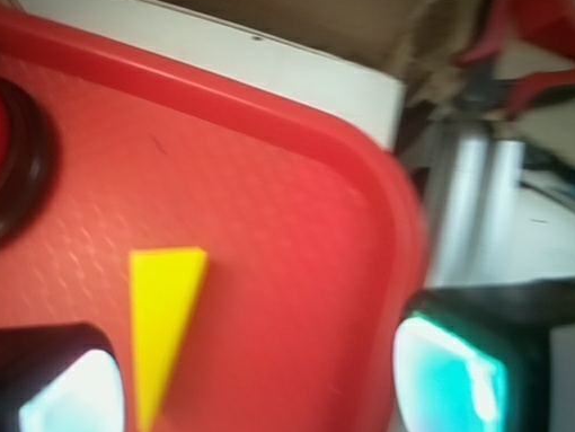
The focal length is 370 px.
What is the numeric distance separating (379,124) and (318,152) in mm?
43

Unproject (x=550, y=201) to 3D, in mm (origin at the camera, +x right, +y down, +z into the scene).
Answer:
(144, -8, 203)

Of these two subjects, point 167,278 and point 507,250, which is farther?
point 507,250

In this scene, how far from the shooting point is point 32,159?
14.8 cm

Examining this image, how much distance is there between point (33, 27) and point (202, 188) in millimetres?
110

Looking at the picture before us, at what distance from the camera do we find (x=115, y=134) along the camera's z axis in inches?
6.63

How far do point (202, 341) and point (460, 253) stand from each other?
119 mm

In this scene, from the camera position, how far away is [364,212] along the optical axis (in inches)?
7.00

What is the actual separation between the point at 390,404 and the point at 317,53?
0.571ft

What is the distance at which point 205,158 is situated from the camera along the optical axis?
0.17 m

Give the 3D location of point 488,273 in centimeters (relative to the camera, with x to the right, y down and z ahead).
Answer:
(8.8, 2.5, 16.5)

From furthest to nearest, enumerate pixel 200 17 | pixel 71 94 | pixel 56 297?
pixel 200 17, pixel 71 94, pixel 56 297

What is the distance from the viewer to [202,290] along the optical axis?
159 mm

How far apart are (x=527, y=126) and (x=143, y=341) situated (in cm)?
19.0

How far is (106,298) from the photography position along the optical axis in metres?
0.15

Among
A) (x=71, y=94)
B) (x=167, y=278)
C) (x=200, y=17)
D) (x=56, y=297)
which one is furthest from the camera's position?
(x=200, y=17)

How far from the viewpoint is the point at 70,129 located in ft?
0.54

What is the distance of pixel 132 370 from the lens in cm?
14.7

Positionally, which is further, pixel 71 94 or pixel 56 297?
pixel 71 94

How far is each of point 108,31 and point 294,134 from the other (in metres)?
0.11

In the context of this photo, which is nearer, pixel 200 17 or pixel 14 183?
pixel 14 183

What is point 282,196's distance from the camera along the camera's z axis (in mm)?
174

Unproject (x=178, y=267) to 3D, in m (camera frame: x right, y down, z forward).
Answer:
(-0.038, 0.018, 0.130)
